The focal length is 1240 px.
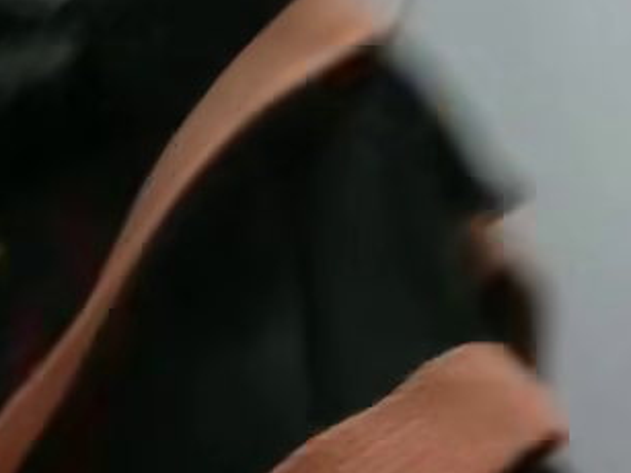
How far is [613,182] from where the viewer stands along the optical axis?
0.667 meters

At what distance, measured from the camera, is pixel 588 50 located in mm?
691

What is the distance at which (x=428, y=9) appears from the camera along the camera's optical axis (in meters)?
0.752

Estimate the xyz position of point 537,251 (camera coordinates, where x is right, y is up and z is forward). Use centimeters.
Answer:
(12.2, -0.9, 68.2)

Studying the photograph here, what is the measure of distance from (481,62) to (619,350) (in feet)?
0.626

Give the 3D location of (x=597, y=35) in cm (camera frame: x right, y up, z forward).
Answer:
(15.9, 11.4, 69.0)

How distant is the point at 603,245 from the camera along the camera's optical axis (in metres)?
0.664

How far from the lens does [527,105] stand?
70.4cm

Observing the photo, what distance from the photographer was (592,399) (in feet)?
2.134

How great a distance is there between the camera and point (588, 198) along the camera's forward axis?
673mm

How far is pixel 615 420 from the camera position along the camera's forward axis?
64.2 cm

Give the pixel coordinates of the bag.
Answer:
(194, 332)

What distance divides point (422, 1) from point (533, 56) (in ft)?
0.284
